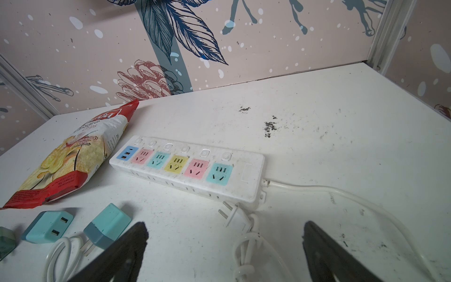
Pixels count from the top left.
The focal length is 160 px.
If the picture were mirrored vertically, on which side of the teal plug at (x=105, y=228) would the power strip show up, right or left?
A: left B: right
B
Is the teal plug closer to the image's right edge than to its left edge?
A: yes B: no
B
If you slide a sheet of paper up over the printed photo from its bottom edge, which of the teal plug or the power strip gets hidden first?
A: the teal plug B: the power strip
A
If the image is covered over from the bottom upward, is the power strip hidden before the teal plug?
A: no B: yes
A
